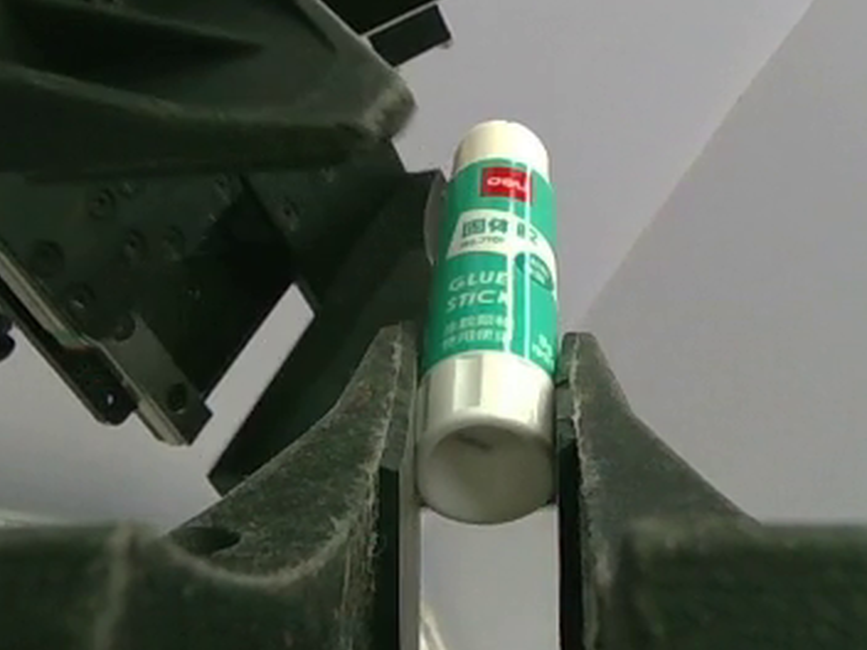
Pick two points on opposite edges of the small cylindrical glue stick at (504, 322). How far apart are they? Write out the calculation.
Real span ≈ 1.8 cm
Edges: (429, 320), (557, 325)
Apparent span = √((557 - 429)² + (325 - 320)²) = 128 px
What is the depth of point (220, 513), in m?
0.08
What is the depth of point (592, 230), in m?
0.89
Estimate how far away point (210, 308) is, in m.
0.21
